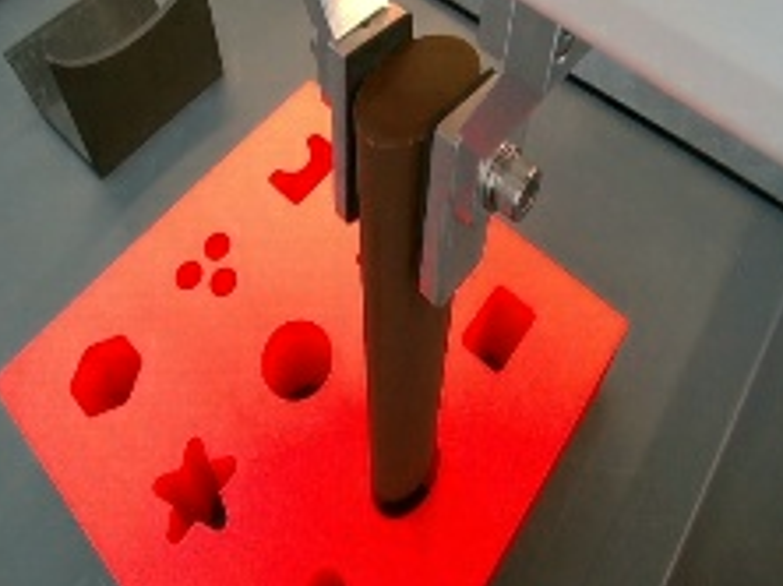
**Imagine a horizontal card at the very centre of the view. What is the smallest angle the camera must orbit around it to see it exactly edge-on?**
Approx. 52°.

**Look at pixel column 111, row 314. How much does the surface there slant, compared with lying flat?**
Approx. 0°.

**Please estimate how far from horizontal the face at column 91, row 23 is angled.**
Approx. 54°.

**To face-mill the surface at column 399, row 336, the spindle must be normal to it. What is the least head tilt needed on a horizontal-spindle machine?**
Approx. 3°.

